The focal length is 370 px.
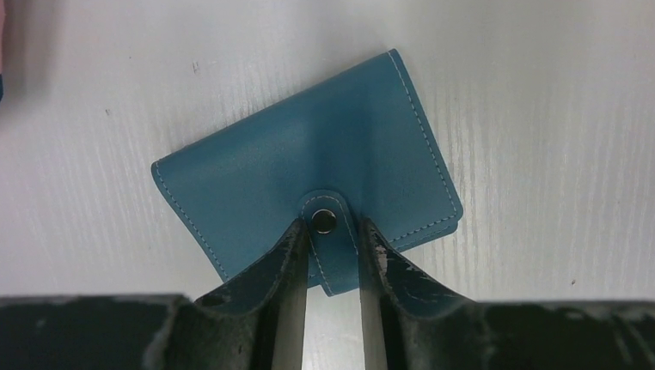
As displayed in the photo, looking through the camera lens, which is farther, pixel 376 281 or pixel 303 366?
pixel 303 366

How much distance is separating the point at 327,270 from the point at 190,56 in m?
0.102

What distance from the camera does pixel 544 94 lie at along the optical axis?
0.460 ft

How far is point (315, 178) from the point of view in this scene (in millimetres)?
148

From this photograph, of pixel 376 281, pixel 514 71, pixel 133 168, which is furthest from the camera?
pixel 133 168

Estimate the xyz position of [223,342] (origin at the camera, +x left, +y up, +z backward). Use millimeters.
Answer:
(13, -20, -46)

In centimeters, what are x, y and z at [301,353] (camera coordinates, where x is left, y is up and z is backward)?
(0.8, -5.2, -11.4)

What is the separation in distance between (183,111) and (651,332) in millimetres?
156

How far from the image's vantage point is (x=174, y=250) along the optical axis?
16.9cm

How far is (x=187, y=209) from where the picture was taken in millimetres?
153

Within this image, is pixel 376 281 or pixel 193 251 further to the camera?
pixel 193 251

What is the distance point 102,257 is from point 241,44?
0.381 feet

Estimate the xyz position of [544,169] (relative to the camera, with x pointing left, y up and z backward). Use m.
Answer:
(-0.088, 0.006, -0.147)

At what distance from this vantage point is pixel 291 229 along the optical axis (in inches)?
5.11

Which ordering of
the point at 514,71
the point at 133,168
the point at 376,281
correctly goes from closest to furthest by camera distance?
the point at 376,281, the point at 514,71, the point at 133,168

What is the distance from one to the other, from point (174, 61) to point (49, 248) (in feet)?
0.350

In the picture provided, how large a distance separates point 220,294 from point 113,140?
11.3 centimetres

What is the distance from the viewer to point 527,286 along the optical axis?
0.161 meters

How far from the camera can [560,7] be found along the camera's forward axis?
13.2 cm

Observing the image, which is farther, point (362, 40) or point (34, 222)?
point (34, 222)

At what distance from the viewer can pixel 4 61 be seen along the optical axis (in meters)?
0.153

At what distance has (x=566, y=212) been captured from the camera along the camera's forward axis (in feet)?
0.496
